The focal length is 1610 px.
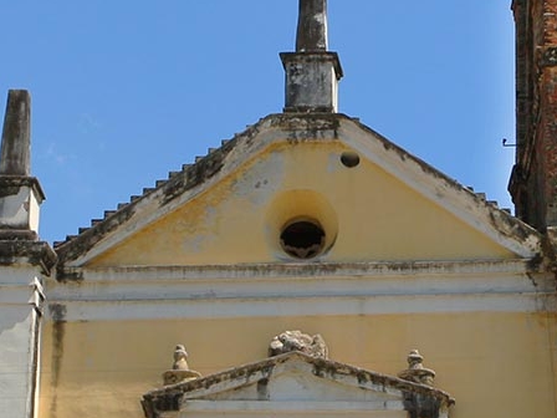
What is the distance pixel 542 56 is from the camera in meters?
21.2

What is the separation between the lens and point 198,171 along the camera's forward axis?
20.3m

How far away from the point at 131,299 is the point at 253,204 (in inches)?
74.9

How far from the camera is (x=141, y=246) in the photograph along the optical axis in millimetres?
20235

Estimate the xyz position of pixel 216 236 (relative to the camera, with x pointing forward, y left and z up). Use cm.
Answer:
(2014, 76, -35)

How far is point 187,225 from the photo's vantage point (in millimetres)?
20225

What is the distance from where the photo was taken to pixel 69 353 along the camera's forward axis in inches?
782

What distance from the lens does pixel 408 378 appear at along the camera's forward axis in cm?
1886

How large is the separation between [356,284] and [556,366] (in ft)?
8.67

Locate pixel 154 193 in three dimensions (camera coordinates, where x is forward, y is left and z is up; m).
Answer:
(20.17, 1.52, 0.19)

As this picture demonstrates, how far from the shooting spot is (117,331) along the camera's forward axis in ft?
65.3

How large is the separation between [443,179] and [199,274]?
3221mm

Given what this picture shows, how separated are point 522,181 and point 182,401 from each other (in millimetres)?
8262

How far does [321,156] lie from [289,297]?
1898 millimetres

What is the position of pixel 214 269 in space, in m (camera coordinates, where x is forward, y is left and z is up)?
(19.92, 0.78, -0.74)

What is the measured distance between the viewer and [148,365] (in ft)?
64.6

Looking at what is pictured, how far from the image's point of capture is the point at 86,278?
20.1m

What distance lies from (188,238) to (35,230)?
1.86m
